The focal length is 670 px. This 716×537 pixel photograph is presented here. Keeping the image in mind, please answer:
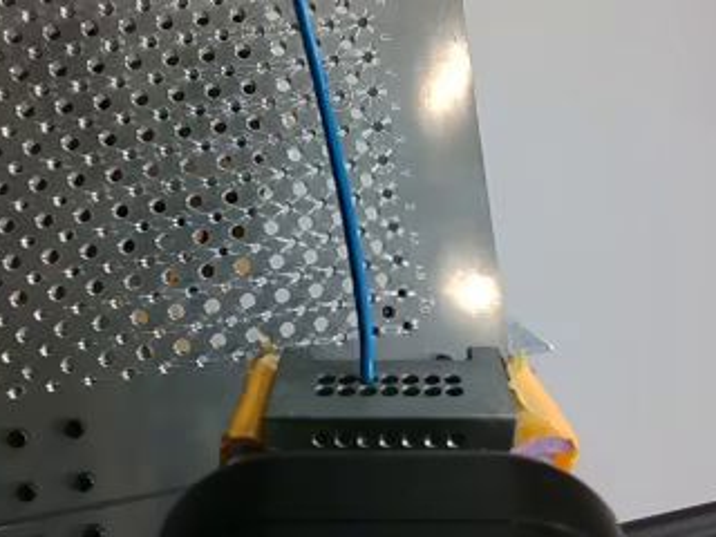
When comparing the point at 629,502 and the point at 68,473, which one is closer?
the point at 68,473

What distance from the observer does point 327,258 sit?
1.290 ft

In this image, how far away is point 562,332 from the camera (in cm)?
42.9

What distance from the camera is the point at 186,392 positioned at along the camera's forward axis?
383 millimetres

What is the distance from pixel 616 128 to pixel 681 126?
4.5cm

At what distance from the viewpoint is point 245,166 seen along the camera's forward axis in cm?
38.7

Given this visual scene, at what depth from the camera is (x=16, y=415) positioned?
37.2cm

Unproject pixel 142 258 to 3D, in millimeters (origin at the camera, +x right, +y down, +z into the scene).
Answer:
(-120, -6, 381)

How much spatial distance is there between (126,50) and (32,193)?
9.4 centimetres

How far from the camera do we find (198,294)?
0.384 meters

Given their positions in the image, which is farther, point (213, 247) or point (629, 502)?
point (629, 502)

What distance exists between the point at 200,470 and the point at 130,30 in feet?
0.816

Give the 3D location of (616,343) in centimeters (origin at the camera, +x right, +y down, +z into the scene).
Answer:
(16.8, 4.9, 43.3)

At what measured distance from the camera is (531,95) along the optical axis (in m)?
0.418

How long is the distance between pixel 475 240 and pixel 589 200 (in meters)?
0.084

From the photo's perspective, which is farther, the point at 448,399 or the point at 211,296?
the point at 211,296

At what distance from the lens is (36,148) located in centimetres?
37.7

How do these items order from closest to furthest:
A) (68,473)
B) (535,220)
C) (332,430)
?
(332,430), (68,473), (535,220)

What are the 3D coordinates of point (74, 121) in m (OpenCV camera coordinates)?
(-0.154, -0.080, 0.376)

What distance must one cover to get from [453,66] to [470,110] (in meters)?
0.028

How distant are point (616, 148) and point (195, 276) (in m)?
0.272

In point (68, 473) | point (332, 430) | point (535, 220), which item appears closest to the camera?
point (332, 430)

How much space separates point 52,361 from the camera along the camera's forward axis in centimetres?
37.4
